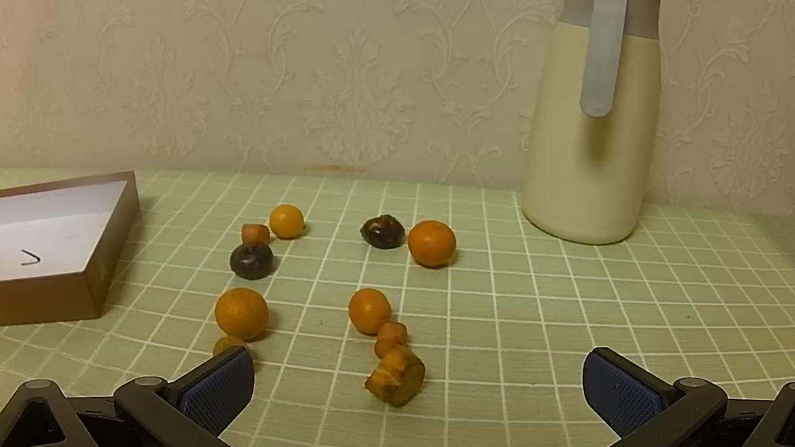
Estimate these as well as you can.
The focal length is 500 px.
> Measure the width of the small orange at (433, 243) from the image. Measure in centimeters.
4.2 cm
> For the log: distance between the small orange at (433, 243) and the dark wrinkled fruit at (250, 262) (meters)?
0.159 m
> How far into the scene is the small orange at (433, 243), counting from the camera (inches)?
17.2 in
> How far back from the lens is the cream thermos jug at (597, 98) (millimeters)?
386 mm
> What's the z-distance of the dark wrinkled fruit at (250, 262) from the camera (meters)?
0.414 m
